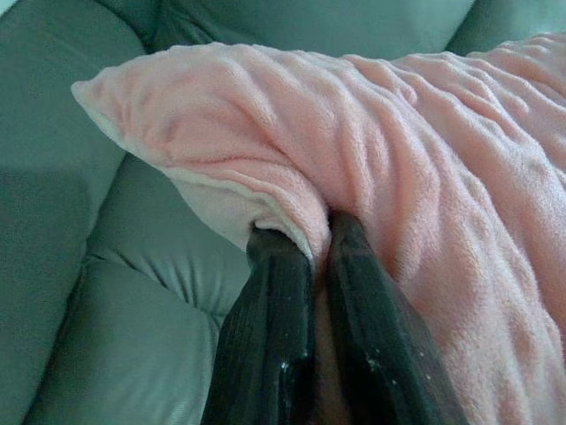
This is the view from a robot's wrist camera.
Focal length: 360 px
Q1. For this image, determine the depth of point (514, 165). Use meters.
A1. 0.117 meters.

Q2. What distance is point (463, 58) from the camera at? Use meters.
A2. 0.183 meters.

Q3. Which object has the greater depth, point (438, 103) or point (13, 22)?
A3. Point (13, 22).

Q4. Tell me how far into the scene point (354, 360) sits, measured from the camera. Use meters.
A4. 0.059 meters.

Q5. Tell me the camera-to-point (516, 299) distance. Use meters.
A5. 0.089 meters.

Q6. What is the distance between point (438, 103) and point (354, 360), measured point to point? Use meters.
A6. 0.115 meters.

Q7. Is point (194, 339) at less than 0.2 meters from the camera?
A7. No.

